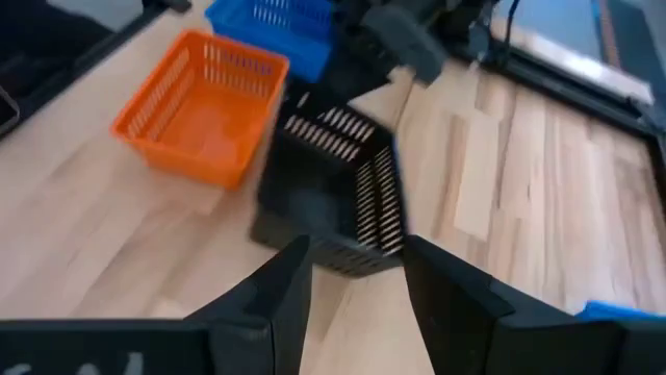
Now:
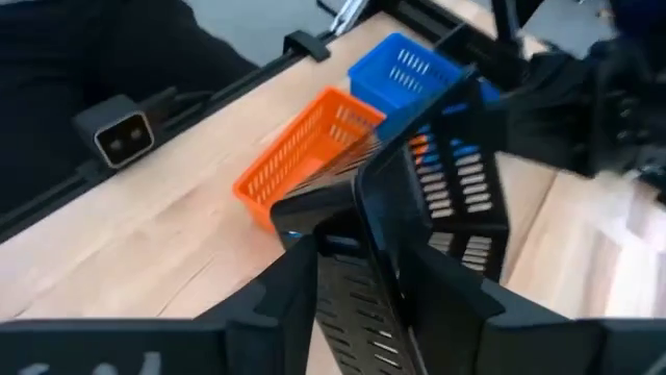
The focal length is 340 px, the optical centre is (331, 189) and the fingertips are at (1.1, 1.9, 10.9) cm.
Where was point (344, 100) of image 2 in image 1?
[209, 40]
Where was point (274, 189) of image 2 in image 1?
[163, 129]
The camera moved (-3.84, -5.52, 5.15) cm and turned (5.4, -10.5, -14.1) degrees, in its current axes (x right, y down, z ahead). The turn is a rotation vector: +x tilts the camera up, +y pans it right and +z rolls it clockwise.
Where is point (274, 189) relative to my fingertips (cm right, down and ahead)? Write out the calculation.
Match in image 1: (163, 129)
Lens distortion: small
Without the rotation = (163, 129) rotated by (-5.4, 10.5, 14.1) degrees = (250, 136)
Disparity in y = 136 - 189 = -53 px
Pixels from centre = 136 - 189 = -53 px
Depth = (focal length * move down - pixels from centre * move ahead) / disparity = (340 * (-5.52) - (-53) * 5.15) / (-53) = (-1876.8 - (-272.95)) / (-53) = -1603.85 / (-53) = 30.3 cm
Right of the camera = (x - centre x) * depth / focal length = (274 - 331) * 30.3 / 340 = -5.1 cm
Down from the camera = (y - centre y) * depth / focal length = (189 - 189) * 30.3 / 340 = 0.0 cm
Offset = (right, down, depth) - fingertips = (-5.1, 0.0, 30.3) - (1.1, 1.9, 10.9) = (-6.2, -1.9, 19.4) cm
Is that point where the fingertips would close? no
